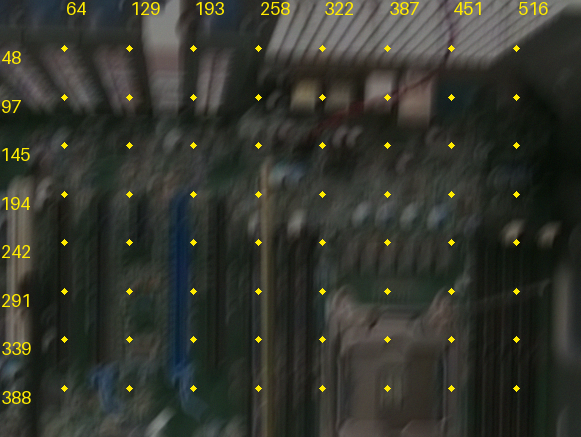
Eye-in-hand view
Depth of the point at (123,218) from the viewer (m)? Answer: 0.325 m
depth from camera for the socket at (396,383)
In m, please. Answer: 0.338 m
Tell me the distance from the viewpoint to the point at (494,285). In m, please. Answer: 0.352 m
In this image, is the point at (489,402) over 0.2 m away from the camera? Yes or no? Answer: Yes
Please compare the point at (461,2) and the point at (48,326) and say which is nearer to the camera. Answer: The point at (461,2)
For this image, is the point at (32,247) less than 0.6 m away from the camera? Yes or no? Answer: Yes
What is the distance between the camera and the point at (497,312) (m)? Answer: 0.351 m
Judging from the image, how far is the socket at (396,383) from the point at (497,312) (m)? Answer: 0.069 m
